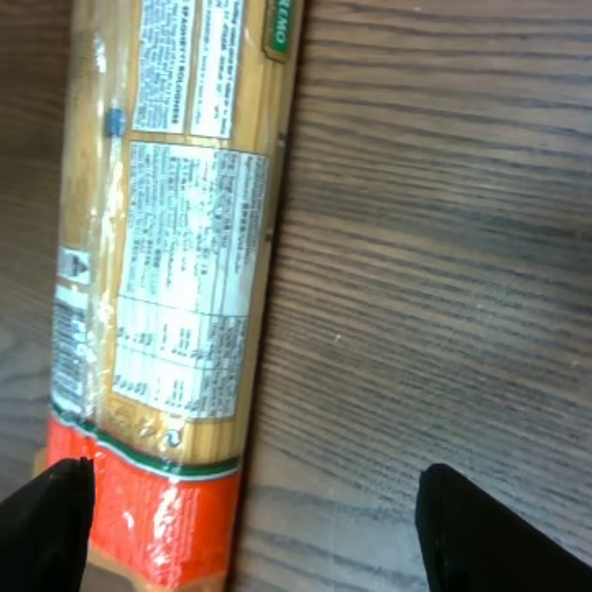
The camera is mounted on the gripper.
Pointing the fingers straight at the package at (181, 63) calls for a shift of 22 mm left and 68 mm up.
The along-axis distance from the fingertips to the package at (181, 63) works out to 93 mm.
